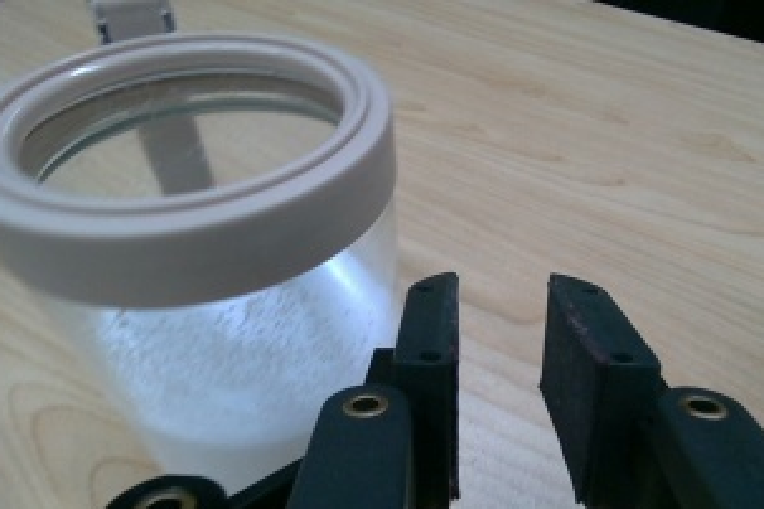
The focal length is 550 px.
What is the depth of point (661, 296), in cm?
20.7
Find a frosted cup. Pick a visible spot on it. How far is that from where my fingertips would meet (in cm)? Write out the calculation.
Where the fingertips would meet: pixel (501, 334), depth ≈ 11.2 cm
Frosted cup: pixel (170, 170), depth ≈ 13.9 cm
Ahead = object depth - fingertip depth = 13.9 - 11.2 = 2.7 cm
Right of the fingertips ≈ -8.2 cm
Down from the fingertips ≈ -4.0 cm
Distance = sqrt(ahead^2 + right^2 + down^2) = sqrt(2.7^2 + (-8.2)^2 + (-4.0)^2) = 9.5 cm
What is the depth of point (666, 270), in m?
0.217
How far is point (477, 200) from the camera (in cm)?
24.4
